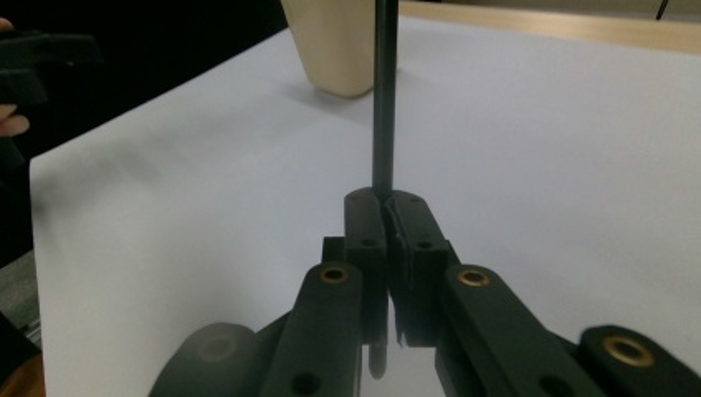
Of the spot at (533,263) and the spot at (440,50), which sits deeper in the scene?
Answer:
The spot at (440,50).
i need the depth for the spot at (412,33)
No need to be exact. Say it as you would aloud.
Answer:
Forty-five centimetres.
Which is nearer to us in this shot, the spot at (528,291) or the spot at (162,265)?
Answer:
The spot at (528,291).
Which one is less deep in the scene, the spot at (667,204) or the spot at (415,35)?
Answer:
The spot at (667,204).
